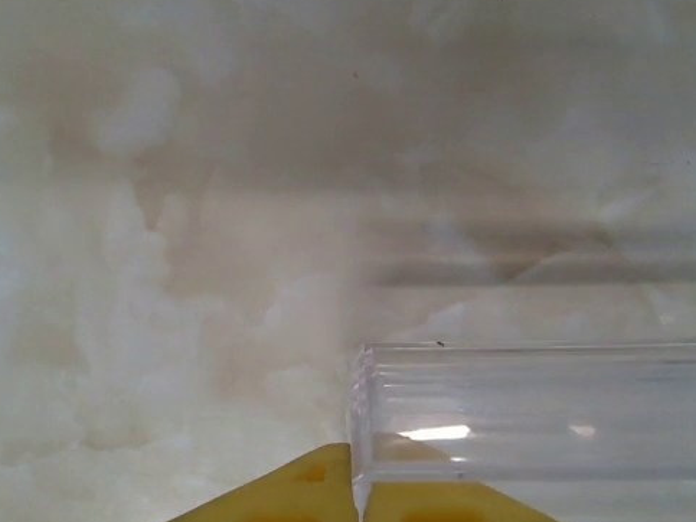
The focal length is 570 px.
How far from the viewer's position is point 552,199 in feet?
0.49

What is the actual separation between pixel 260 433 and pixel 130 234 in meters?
0.07

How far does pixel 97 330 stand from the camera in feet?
0.51

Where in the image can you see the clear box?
[574,407]

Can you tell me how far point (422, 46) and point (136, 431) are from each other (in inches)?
5.10

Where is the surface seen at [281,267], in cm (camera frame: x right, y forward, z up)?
(-1.8, 15.2, -0.2)

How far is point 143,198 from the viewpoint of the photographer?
0.15m

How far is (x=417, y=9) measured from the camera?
0.14 meters

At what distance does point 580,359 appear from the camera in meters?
0.15

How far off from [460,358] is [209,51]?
0.10m

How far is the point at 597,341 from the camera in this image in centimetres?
15.5

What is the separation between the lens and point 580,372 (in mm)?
148

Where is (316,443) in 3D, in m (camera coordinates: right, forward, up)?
(-0.009, 0.159, -0.051)

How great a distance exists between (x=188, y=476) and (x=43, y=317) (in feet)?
0.19

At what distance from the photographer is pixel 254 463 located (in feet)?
0.52
